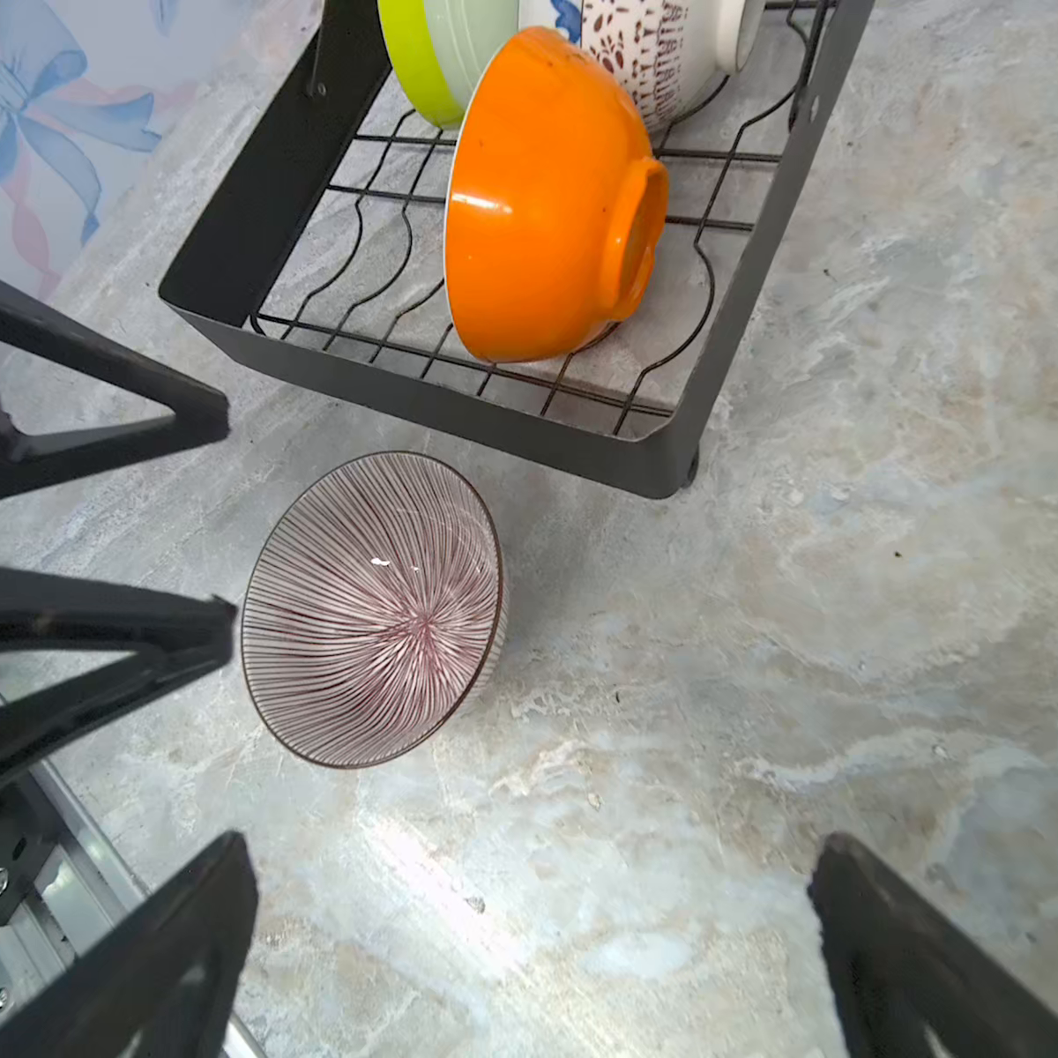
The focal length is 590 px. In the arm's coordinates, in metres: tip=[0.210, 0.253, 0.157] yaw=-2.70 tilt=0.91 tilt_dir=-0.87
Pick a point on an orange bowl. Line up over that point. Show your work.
Orange bowl: pixel (556, 178)
Where the gripper would land: (669, 830)
Gap right in the picture ~ -0.009 m
Gap up in the picture ~ 0.201 m
Picture right, in the arm's axes = (cos(yaw), sin(yaw)) = (cos(-2.70), sin(-2.70)) = (-0.904, -0.427)
Picture up, in the arm's axes = (-sin(yaw), cos(yaw)) = (0.427, -0.904)
Move = gap right * picture right + gap up * picture up = -0.009 * (-0.904, -0.427) + 0.201 * (0.427, -0.904) = (0.094, -0.178) m
Target = tip + move = (0.210, 0.253) + (0.094, -0.178) = (0.304, 0.075) m
Length of the move = sqrt(0.094**2 + (-0.178)**2) = 0.201 m
Lined up to begin with (within 0.02 m)? 0.201 >= 0.02, so no
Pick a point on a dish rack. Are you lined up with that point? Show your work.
Dish rack: pixel (304, 277)
Where the gripper would land: (669, 830)
Gap right in the picture ~ -0.214 m
Gap up in the picture ~ 0.309 m
Picture right, in the arm's axes = (cos(yaw), sin(yaw)) = (cos(-2.70), sin(-2.70)) = (-0.904, -0.427)
Picture up, in the arm's axes = (-sin(yaw), cos(yaw)) = (0.427, -0.904)
Move = gap right * picture right + gap up * picture up = -0.214 * (-0.904, -0.427) + 0.309 * (0.427, -0.904) = (0.325, -0.188) m
Target = tip + move = (0.210, 0.253) + (0.325, -0.188) = (0.535, 0.065) m
Length of the move = sqrt(0.325**2 + (-0.188)**2) = 0.375 m
Lined up (within 0.02 m)? 0.375 >= 0.02, so no
